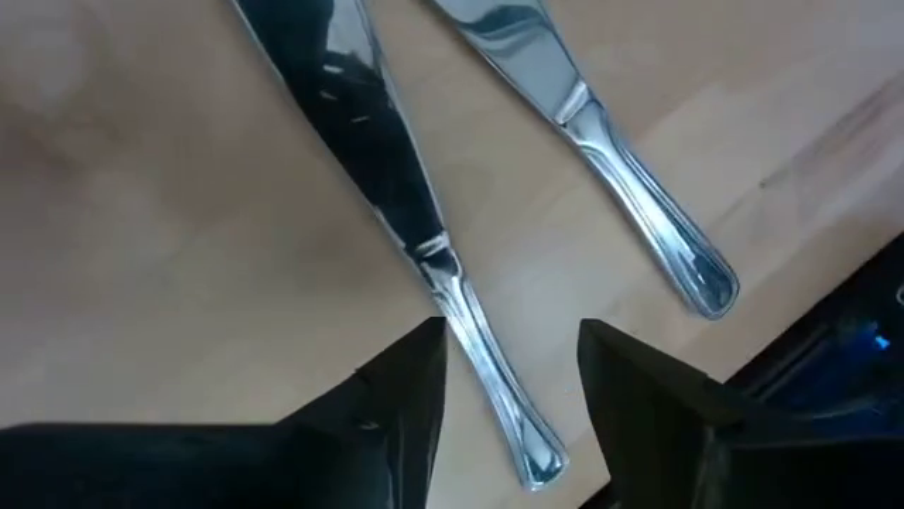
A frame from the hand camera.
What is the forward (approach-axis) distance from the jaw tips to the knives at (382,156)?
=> 0.9 cm
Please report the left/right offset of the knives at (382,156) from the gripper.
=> 2.7 cm left
